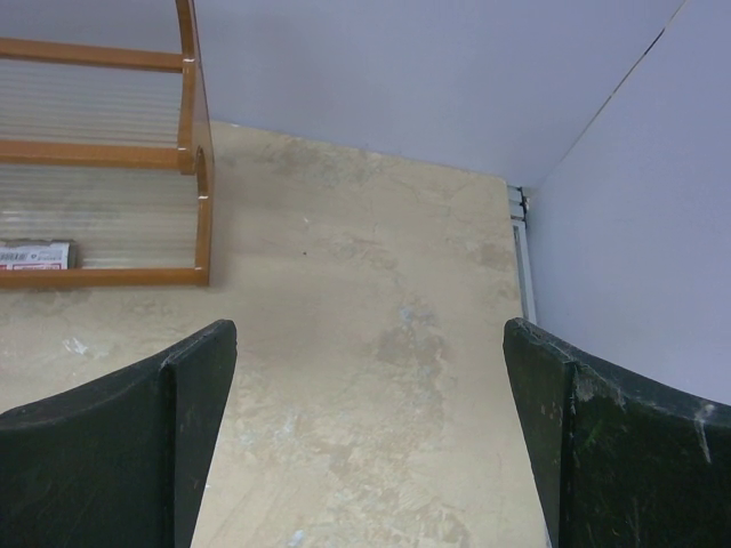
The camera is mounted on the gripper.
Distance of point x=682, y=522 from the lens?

about 6.7 cm

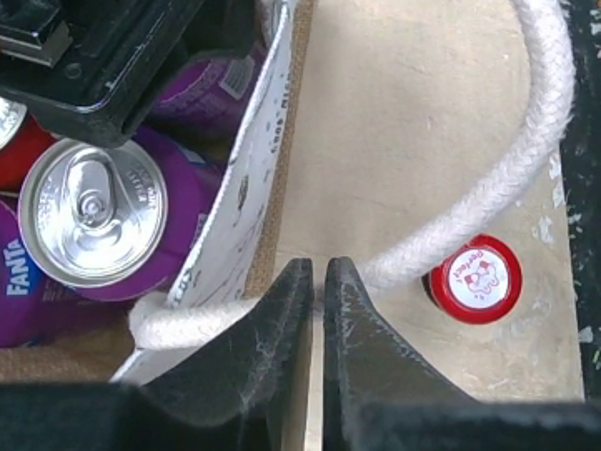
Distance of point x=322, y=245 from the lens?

about 33.2 cm

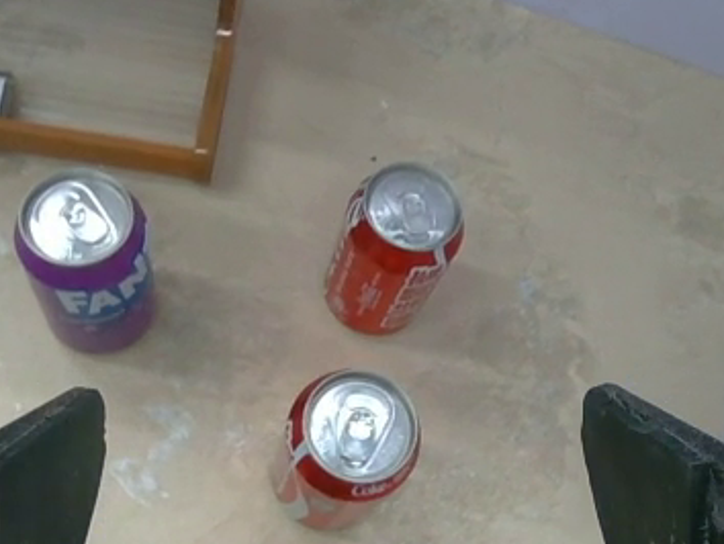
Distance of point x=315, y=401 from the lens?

about 37.3 cm

